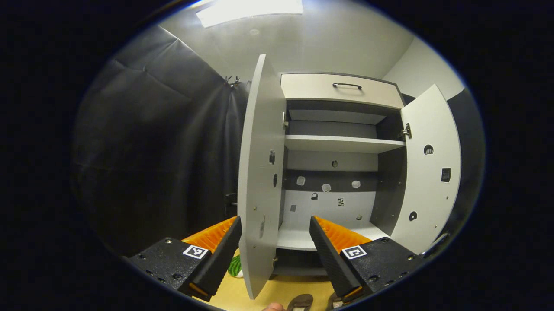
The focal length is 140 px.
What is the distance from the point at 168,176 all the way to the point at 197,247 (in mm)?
534

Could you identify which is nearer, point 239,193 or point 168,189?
point 239,193

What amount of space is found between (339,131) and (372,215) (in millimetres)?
557

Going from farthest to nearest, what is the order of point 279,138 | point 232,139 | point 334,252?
point 232,139, point 279,138, point 334,252

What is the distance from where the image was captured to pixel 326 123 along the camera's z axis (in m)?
0.674

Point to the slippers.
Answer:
(301,301)

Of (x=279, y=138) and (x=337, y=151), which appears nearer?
(x=279, y=138)

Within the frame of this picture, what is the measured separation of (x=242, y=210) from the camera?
19.9cm

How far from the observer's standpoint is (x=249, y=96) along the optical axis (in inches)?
8.52

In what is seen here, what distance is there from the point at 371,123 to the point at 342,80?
0.341 metres

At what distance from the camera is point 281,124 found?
44.0 cm

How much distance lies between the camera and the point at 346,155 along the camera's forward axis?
2.100 feet

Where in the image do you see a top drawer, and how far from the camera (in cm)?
(342, 88), 42.8 cm

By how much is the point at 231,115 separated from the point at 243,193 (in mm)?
839

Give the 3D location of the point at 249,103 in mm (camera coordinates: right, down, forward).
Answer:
(-47, -105, 215)

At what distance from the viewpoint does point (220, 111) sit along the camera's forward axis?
82.8cm

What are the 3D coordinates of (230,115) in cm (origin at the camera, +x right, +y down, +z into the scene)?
(-33.0, -33.6, 89.5)

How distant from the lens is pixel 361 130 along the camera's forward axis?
0.642m

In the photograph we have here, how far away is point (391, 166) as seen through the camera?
1.542 feet
